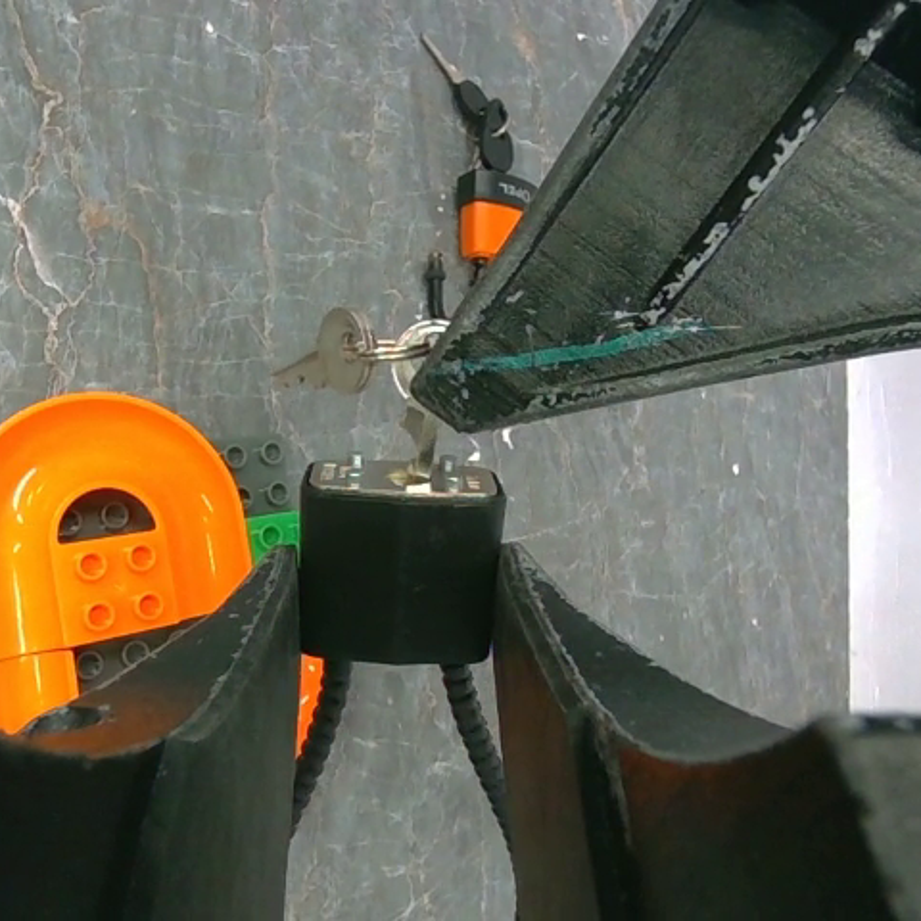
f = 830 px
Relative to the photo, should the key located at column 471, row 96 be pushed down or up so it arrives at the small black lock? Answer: down
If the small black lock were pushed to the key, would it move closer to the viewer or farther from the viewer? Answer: farther
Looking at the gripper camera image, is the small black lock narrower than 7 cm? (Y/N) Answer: Y.
